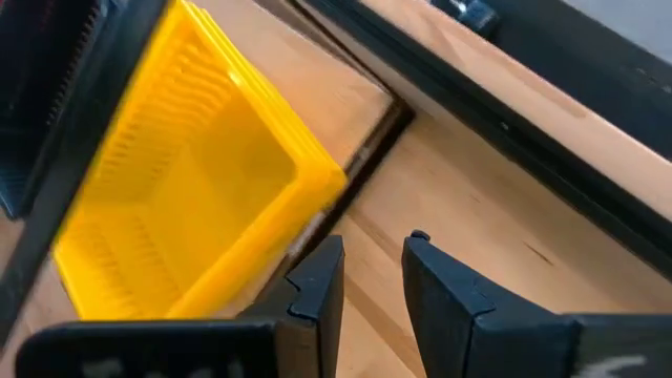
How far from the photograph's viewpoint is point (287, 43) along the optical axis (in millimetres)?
216

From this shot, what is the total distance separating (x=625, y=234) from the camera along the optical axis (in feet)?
0.549

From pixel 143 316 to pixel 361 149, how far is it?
156mm

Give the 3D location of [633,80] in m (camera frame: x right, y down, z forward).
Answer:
(0.398, -0.150, 0.462)

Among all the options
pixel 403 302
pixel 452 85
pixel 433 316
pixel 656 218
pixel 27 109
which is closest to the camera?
pixel 433 316

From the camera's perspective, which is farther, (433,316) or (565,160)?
(565,160)

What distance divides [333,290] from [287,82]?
17.1 cm

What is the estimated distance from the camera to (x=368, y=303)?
23.8cm

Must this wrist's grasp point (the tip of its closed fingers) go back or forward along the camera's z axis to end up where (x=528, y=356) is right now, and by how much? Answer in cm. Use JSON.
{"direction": "back", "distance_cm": 6.3}

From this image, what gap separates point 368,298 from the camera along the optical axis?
0.238m

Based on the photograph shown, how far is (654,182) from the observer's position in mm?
165

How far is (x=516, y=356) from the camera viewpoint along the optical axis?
4.9cm

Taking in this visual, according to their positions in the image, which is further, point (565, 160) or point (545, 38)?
point (545, 38)

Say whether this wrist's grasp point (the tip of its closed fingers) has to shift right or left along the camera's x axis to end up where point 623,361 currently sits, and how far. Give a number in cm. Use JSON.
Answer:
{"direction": "right", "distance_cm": 1.9}

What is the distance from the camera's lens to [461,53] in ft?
0.697

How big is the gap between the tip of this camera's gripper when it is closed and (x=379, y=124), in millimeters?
99

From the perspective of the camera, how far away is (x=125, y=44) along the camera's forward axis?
199 mm

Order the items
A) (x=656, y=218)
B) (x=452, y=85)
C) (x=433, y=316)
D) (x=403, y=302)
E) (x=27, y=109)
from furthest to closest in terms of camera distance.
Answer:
(x=27, y=109), (x=403, y=302), (x=452, y=85), (x=656, y=218), (x=433, y=316)

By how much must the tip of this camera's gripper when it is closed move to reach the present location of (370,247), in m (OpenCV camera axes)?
(0.008, 0.022, 0.129)

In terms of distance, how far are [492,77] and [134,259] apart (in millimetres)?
247

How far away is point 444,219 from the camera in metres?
0.218

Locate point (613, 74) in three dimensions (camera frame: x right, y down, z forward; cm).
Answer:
(37.7, -16.2, 47.1)

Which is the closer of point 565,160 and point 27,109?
point 565,160

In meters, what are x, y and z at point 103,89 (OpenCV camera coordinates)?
(-0.143, -0.059, 0.201)

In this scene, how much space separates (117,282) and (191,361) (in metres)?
0.204

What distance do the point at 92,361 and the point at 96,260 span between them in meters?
0.206

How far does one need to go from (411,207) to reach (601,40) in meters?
0.466
